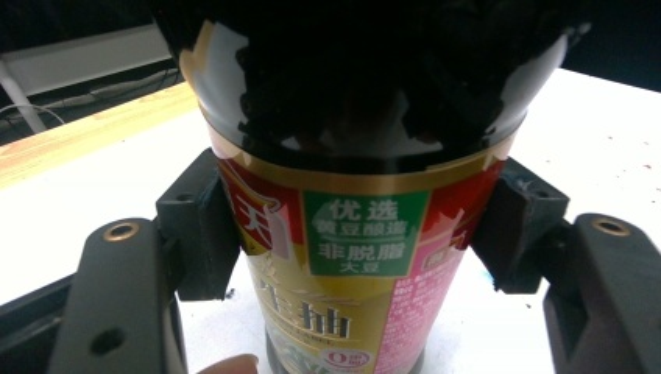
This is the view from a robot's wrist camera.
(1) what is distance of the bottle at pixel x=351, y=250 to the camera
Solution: The camera is 6.7 cm from the bottle at pixel x=351, y=250.
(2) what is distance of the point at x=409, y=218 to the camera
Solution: The camera is 6.3 cm from the point at x=409, y=218.
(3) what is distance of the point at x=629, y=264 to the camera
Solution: The camera is 6.1 cm from the point at x=629, y=264.
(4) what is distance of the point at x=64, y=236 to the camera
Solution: The camera is 20.8 cm from the point at x=64, y=236.
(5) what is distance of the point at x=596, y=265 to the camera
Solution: The camera is 6.1 cm from the point at x=596, y=265.
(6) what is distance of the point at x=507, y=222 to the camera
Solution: The camera is 8.3 cm from the point at x=507, y=222.
